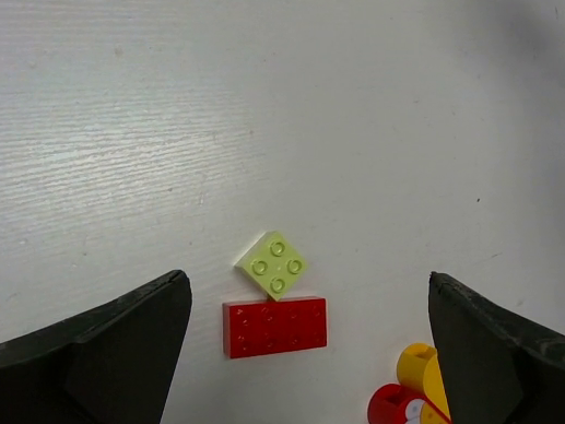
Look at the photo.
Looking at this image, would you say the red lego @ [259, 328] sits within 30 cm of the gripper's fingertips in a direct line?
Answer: yes
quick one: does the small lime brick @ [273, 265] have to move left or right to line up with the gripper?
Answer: right
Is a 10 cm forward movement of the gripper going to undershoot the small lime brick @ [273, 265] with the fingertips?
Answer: no
